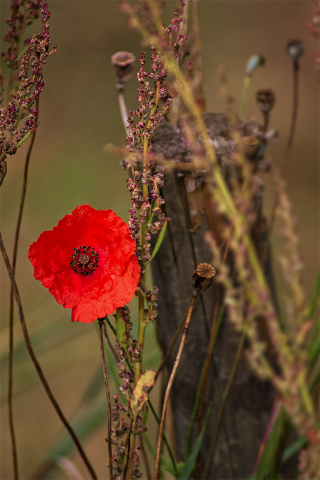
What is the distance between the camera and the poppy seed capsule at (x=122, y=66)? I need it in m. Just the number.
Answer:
0.395
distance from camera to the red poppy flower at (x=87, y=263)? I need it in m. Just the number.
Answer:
0.343
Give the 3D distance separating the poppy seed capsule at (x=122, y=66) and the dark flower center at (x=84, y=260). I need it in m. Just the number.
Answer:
0.131
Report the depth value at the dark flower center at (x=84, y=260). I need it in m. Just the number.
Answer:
0.342
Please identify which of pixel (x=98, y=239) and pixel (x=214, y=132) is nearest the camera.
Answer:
pixel (x=98, y=239)
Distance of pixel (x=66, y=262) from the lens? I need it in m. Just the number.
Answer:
0.344
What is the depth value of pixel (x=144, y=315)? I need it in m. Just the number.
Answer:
0.347
